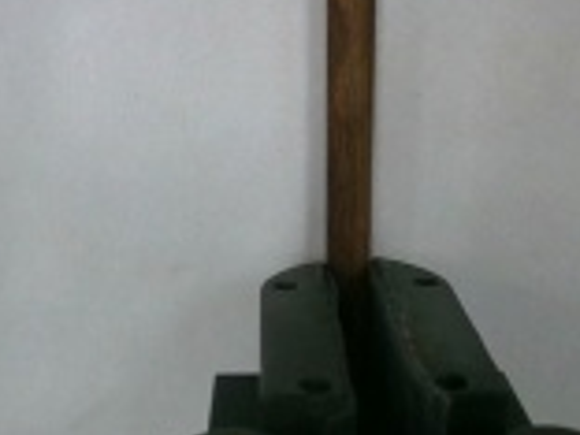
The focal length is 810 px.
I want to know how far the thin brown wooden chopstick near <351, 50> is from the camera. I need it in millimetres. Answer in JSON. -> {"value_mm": 106}
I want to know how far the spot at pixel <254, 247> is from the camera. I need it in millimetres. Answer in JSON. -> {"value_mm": 109}
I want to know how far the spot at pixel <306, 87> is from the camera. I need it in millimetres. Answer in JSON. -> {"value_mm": 107}
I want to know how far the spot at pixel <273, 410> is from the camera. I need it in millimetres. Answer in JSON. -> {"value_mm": 70}
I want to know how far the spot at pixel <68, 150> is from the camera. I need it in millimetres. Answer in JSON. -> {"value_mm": 108}
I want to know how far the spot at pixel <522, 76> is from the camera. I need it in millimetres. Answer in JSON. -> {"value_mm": 107}
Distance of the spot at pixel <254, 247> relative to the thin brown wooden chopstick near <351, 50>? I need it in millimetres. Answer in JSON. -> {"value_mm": 29}
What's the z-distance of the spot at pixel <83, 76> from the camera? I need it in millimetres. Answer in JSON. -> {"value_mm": 107}
